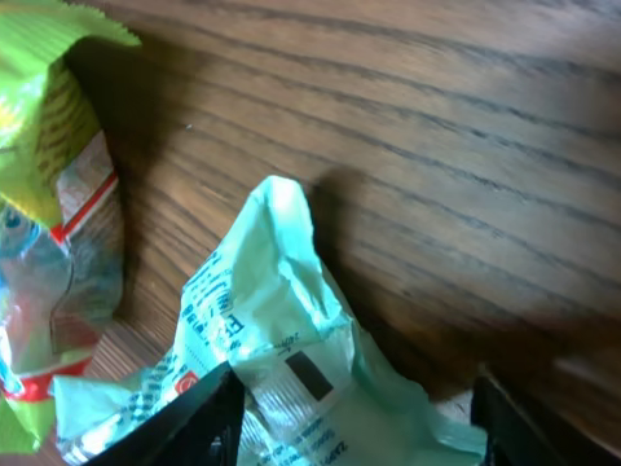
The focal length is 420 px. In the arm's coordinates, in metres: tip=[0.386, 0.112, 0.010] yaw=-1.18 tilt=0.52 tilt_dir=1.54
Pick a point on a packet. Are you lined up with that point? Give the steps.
Packet: pixel (34, 220)
Spot straight below the gripper: (356, 385)
Offset right in the image ≈ -0.098 m
Offset up in the image ≈ 0.031 m
Image right, in the arm's axes = (cos(yaw), sin(yaw)) = (cos(-1.18), sin(-1.18)) = (0.381, -0.925)
Image up, in the arm's axes = (-sin(yaw), cos(yaw)) = (0.925, 0.381)
Move = offset right × image right + offset up × image up = -0.098 × (0.381, -0.925) + 0.031 × (0.925, 0.381) = (-0.009, 0.102) m
New position = tip + move = (0.386, 0.112) + (-0.009, 0.102) = (0.377, 0.214) m
Length of the move = √((-0.009)² + 0.102²) = 0.102 m
Lined up (within 0.02 m)? 0.102 ≥ 0.02, so no
